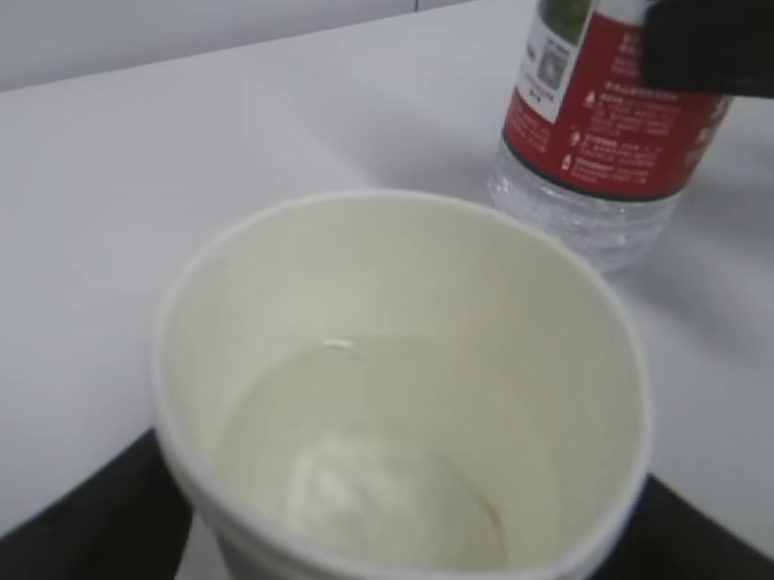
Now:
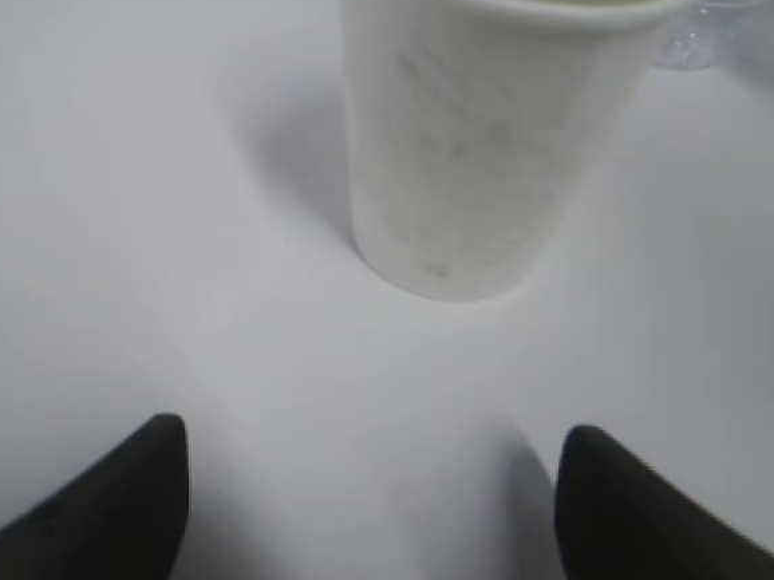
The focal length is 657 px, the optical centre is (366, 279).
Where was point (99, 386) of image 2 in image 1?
out of view
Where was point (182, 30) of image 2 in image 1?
out of view
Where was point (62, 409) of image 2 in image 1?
out of view
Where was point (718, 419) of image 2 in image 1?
out of view
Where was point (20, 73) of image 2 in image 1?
out of view
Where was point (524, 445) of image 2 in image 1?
out of view
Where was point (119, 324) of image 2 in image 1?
out of view
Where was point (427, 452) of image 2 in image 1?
out of view
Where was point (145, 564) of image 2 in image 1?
on the gripper
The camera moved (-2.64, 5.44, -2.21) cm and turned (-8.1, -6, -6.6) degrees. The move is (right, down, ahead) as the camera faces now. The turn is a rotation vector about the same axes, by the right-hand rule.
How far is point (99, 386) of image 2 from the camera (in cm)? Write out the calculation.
In image 1: out of view, so can't triangulate
Depth by eye ~ 13.3 cm
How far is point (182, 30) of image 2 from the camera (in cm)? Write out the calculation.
In image 1: out of view, so can't triangulate
Depth by eye ~ 23.5 cm
